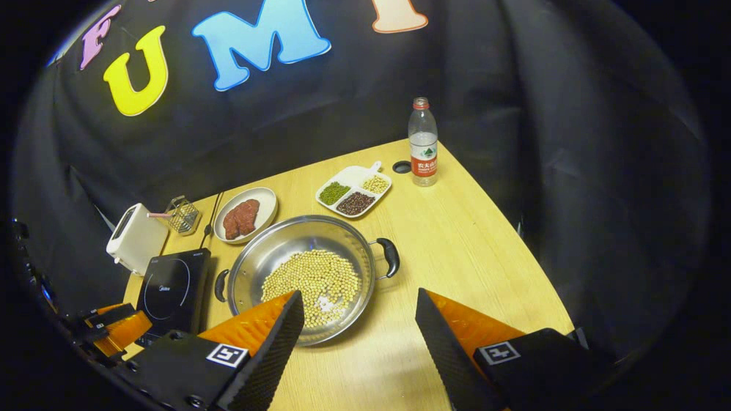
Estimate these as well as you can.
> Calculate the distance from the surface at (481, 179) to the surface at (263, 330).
0.909 m
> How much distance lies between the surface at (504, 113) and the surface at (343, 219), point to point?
0.643 m
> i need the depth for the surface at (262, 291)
0.403 m
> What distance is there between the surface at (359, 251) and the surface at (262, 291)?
0.216 m
